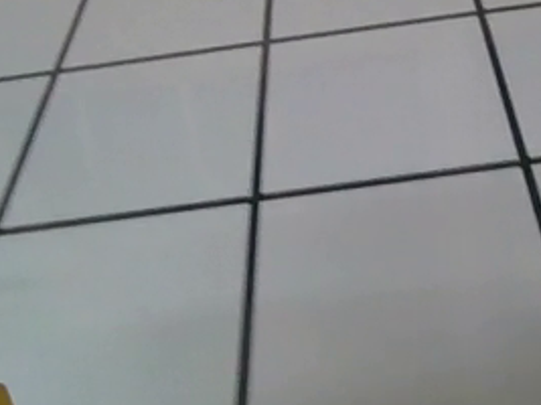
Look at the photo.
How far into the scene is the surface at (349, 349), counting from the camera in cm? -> 24.7 centimetres
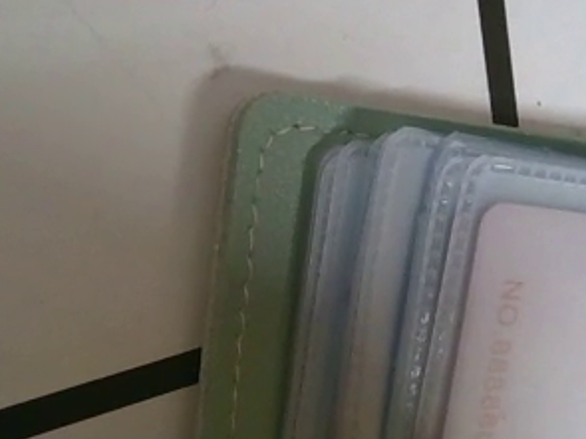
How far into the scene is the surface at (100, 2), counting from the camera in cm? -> 8.2 centimetres
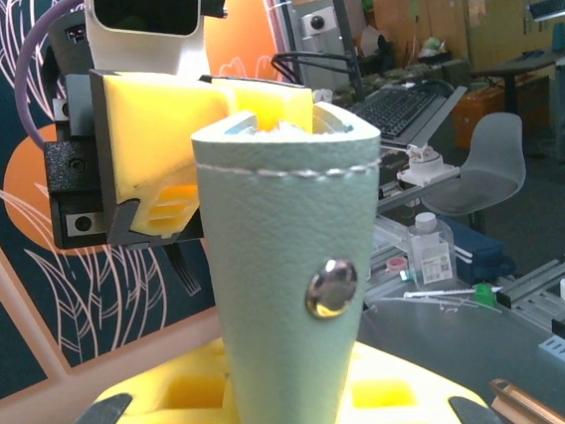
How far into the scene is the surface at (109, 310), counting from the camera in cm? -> 73.3 centimetres
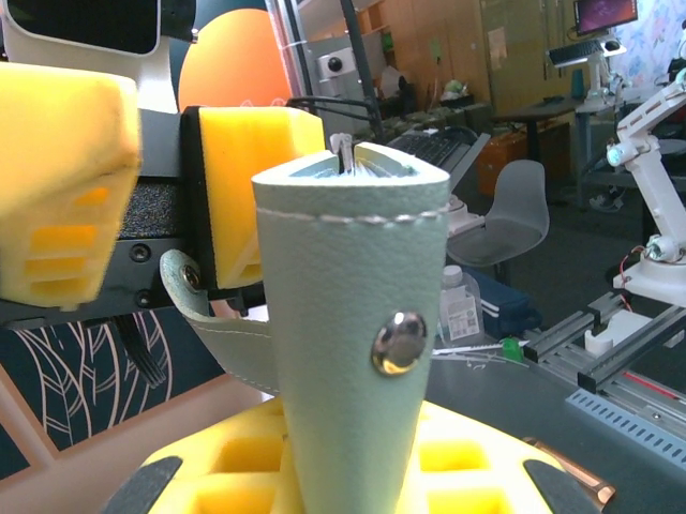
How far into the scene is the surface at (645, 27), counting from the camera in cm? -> 298.4 centimetres
